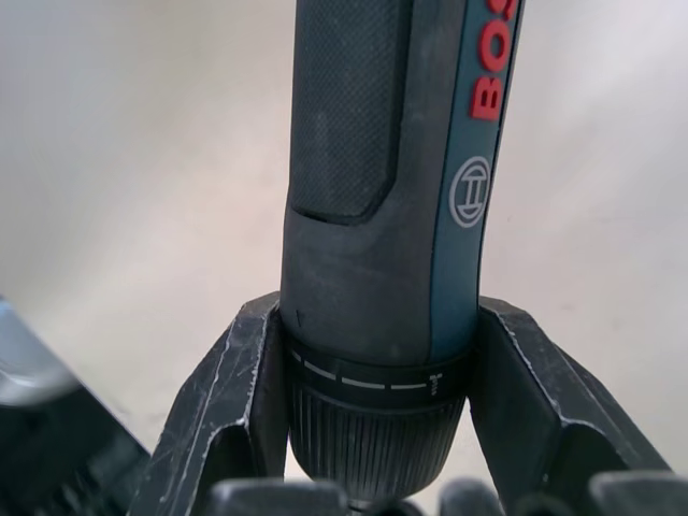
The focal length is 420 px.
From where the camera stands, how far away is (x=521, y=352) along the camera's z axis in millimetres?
67

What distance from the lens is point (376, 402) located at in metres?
0.072

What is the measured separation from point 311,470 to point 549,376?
4.9 cm

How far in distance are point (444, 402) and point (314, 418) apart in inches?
0.94

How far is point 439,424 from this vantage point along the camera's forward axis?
0.257ft

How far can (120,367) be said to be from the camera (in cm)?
17.8

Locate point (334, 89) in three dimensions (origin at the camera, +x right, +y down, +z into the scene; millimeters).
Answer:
(-2, -25, 62)

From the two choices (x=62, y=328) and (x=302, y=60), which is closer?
(x=302, y=60)

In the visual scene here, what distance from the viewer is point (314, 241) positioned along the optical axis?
0.069 m

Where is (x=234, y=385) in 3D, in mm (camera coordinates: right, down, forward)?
(-17, 19, 62)

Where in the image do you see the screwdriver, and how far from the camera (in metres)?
(375,215), 0.063 metres

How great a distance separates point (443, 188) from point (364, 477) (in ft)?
0.183

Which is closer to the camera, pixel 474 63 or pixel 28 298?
pixel 474 63

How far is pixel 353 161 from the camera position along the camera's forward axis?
0.062 m

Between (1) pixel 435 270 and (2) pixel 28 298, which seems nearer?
(1) pixel 435 270

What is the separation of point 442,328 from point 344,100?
39 millimetres

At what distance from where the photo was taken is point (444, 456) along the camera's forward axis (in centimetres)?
8.7

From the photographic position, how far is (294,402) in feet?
0.263
